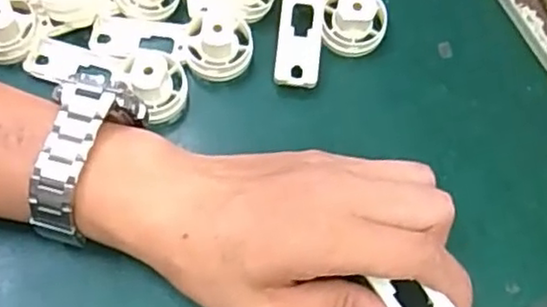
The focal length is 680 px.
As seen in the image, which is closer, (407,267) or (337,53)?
(407,267)

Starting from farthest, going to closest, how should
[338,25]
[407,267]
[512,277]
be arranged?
[338,25] > [512,277] > [407,267]

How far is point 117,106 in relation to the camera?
0.323 m

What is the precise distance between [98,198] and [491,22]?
0.263m

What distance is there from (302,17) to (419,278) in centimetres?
17.2

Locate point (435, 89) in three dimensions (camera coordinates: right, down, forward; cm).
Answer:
(9.4, -3.7, 39.9)

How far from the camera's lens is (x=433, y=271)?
0.289 m

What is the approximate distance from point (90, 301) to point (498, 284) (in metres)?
0.209

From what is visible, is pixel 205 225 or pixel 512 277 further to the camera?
pixel 512 277

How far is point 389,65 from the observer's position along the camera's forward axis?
403mm

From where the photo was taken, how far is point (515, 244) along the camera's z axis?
0.368 meters

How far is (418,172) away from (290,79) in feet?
0.326

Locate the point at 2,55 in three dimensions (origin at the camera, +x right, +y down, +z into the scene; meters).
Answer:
(-0.154, -0.056, 0.377)

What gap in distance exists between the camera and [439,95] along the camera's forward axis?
0.398m

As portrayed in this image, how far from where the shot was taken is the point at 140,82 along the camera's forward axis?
1.169ft

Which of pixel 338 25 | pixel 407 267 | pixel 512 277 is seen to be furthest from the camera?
pixel 338 25

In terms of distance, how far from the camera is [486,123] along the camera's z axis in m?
0.391

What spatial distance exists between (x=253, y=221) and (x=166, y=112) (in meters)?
0.106

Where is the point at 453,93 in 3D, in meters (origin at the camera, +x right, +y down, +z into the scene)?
(0.105, -0.035, 0.399)

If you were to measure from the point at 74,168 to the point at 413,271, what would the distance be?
155 mm

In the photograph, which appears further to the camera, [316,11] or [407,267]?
[316,11]

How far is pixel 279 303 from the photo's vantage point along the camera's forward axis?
0.976 ft

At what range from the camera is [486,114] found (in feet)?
1.288
